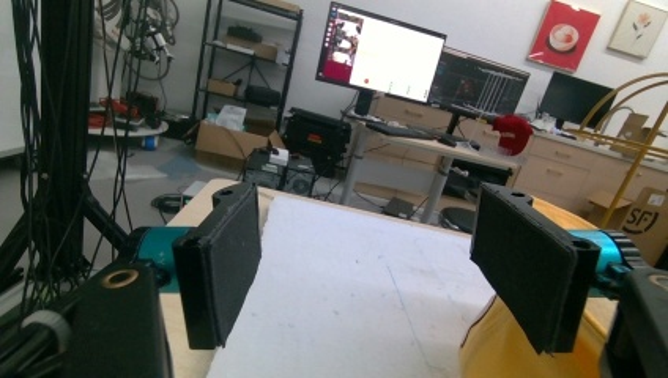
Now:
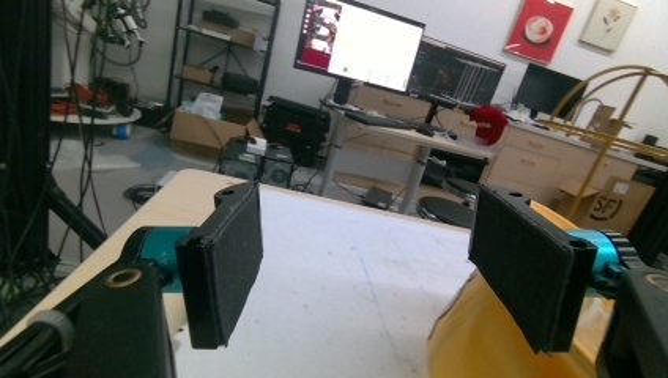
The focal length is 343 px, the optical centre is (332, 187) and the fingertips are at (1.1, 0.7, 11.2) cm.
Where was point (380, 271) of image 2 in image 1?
[408, 280]
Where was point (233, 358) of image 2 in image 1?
[269, 360]
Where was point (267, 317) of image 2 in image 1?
[299, 322]
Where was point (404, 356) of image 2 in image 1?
[435, 365]
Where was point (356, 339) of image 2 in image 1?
[387, 346]
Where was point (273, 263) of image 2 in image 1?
[303, 270]
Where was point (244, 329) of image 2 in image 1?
[278, 333]
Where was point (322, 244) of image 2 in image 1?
[349, 253]
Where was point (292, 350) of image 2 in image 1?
[324, 355]
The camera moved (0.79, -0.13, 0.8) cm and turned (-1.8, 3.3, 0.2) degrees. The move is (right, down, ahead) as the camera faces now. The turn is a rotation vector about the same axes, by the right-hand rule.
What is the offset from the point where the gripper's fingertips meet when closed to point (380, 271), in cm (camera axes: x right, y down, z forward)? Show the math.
In image 1: (408, 280)
Lens distortion: small
Without the rotation = (408, 280) rotated by (1.8, -3.3, -0.2) degrees = (387, 267)
Shift in x = 387 − 380 = 7 px, too small to triangulate
Depth ≈ 32.4 cm
Right of the camera = (x − centre x) × depth ÷ focal length = (380 − 332) × 32.4 ÷ 343 = 4.5 cm
Down from the camera = (y − centre y) × depth ÷ focal length = (271 − 187) × 32.4 ÷ 343 = 7.9 cm
Offset = (right, down, depth) − fingertips = (4.5, 7.9, 32.4) − (1.1, 0.7, 11.2) = (3.4, 7.2, 21.2) cm
Between the fingers? no
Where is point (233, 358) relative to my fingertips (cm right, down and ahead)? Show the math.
In image 1: (269, 360)
Lens distortion: small
Without the rotation = (269, 360) rotated by (1.8, -3.3, -0.2) degrees = (250, 349)
Shift in x = 250 − 233 = 17 px
Pixels from centre = 250 − 332 = -82 px
Depth = (focal length × move right − pixels from centre × move ahead) ÷ shift = (343 × 0.79 − (-82) × 0.8) ÷ 17 = (270.97 − (-65.6)) ÷ 17 = 336.57 ÷ 17 = 19.8 cm
Right of the camera ≈ -5.8 cm
Down from the camera ≈ 10.0 cm
Offset = (right, down, depth) − fingertips = (-5.8, 10.0, 19.8) − (1.1, 0.7, 11.2) = (-6.9, 9.3, 8.6) cm
Between the fingers? no
